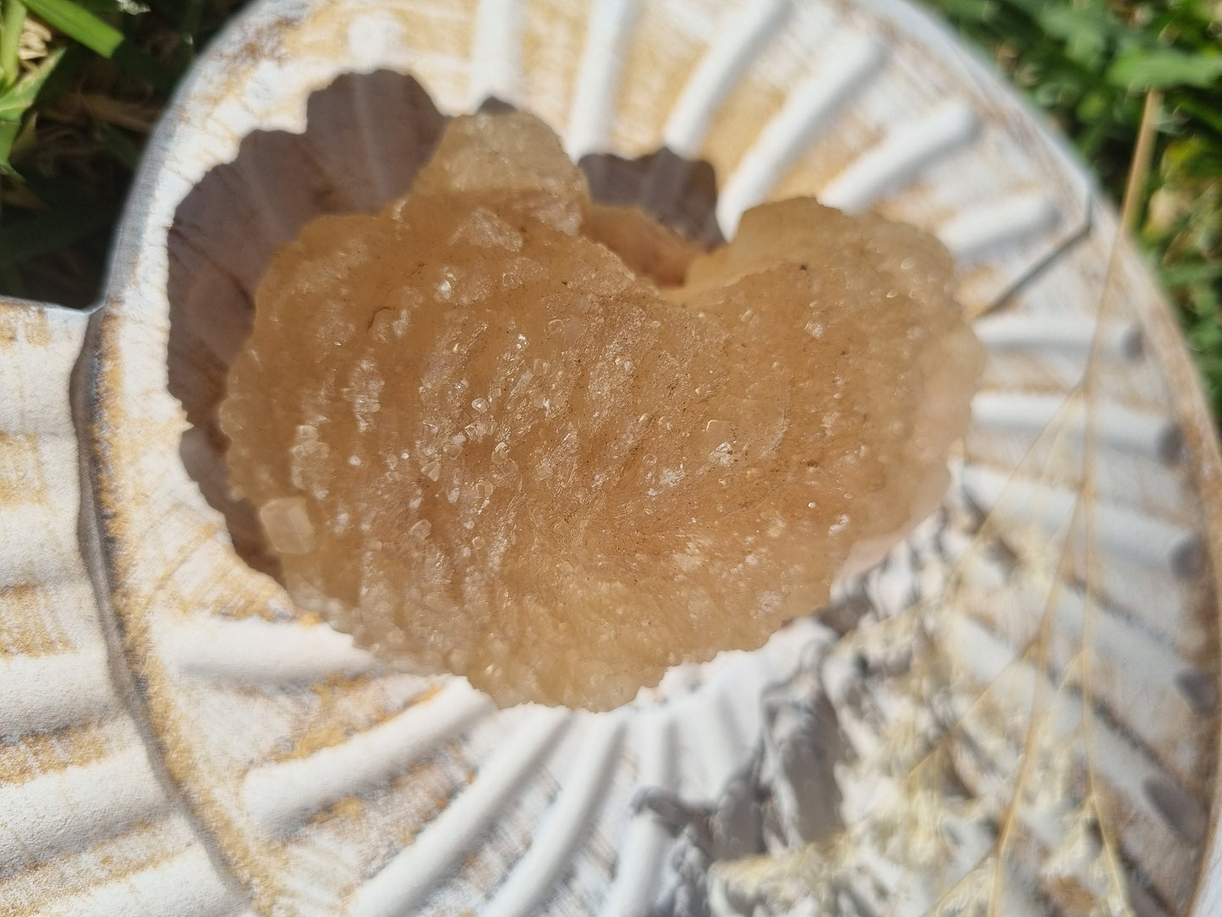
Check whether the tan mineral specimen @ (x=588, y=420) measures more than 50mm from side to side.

yes

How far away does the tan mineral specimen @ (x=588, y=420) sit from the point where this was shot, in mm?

104

